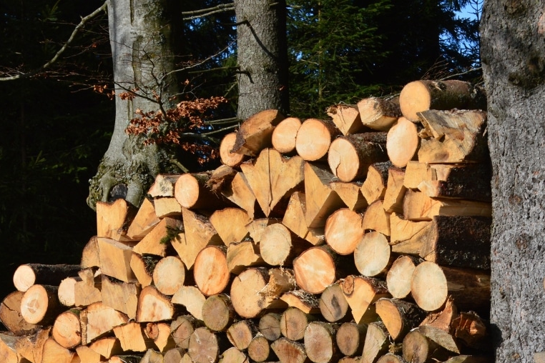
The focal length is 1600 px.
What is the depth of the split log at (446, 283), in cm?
643.7
